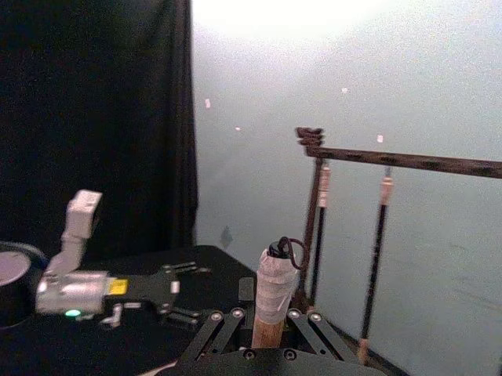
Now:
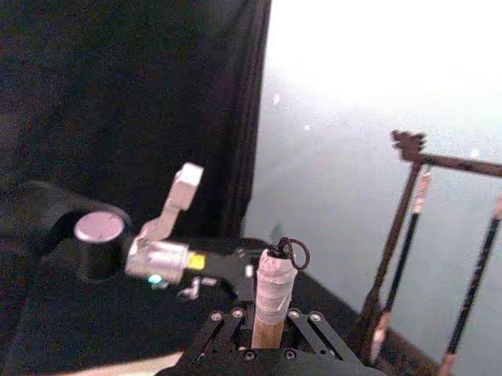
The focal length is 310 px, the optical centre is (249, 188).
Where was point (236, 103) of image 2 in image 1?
[168, 111]
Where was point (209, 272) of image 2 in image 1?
[132, 295]
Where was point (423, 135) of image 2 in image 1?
[320, 131]
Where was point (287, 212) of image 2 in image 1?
[231, 215]
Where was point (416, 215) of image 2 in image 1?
[323, 209]
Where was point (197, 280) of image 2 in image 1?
[118, 306]
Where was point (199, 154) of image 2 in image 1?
[137, 167]
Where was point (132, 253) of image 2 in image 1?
[41, 291]
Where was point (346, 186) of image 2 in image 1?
[278, 182]
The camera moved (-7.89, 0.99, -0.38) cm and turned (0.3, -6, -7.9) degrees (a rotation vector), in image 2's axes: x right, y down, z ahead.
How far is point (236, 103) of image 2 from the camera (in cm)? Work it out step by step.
Same point in image 1: (168, 111)
Lens distortion: small
Corrected for the turn = (168, 111) rotated by (-0.3, 6, 7.9) degrees = (213, 106)
Shift in x = 213 − 236 = -23 px
Pixels from centre = 213 − 249 = -36 px
Depth = (focal length × move right − pixels from centre × move ahead) ÷ shift = (310 × (-7.89) − (-36) × (-0.38)) ÷ (-23) = (-2445.9 − 13.68) ÷ (-23) = -2459.58 ÷ (-23) = 106.9 cm
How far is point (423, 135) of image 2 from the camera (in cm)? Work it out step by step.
Same point in image 1: (320, 131)
Lens distortion: small
Corrected for the turn = (320, 131) rotated by (-0.3, 6, 7.9) degrees = (362, 144)
Shift in x = 362 − 423 = -61 px
Pixels from centre = 362 − 249 = 113 px
Depth = (focal length × move right − pixels from centre × move ahead) ÷ shift = (310 × (-7.89) − 113 × (-0.38)) ÷ (-61) = (-2445.9 − (-42.94)) ÷ (-61) = -2402.96 ÷ (-61) = 39.4 cm
